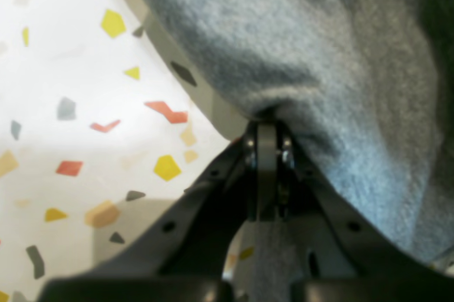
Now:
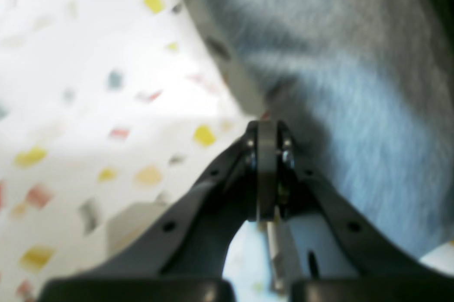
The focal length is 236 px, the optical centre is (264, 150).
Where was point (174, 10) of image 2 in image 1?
[135, 33]
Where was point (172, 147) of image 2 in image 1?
[130, 180]
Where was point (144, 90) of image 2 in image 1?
[99, 120]
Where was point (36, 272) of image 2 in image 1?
out of view
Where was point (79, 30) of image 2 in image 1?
[26, 57]
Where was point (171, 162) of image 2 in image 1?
[129, 196]
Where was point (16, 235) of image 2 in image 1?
out of view
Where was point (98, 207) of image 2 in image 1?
[47, 247]
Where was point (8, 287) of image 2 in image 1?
out of view
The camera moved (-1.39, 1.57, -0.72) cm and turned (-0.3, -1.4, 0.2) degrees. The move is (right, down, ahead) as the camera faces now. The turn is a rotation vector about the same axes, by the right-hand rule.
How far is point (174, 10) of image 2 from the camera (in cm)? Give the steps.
Same point in image 1: (135, 33)
Lens distortion: small
Without the rotation = (135, 33) rotated by (0.3, 1.4, -0.2) degrees = (142, 33)
Disparity in x = 142 - 174 = -32 px
Pixels from centre = 142 - 264 = -122 px
Depth = (focal length * move right - pixels from centre * move ahead) / disparity = (236 * (-1.39) - (-122) * (-0.72)) / (-32) = (-328.04 - 87.84) / (-32) = -415.88 / (-32) = 13.0 cm
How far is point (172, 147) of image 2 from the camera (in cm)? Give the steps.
Same point in image 1: (130, 180)
Lens distortion: small
Without the rotation = (130, 180) rotated by (0.3, 1.4, -0.2) degrees = (138, 179)
Disparity in x = 138 - 172 = -34 px
Pixels from centre = 138 - 264 = -126 px
Depth = (focal length * move right - pixels from centre * move ahead) / disparity = (236 * (-1.39) - (-126) * (-0.72)) / (-34) = (-328.04 - 90.72) / (-34) = -418.76 / (-34) = 12.3 cm
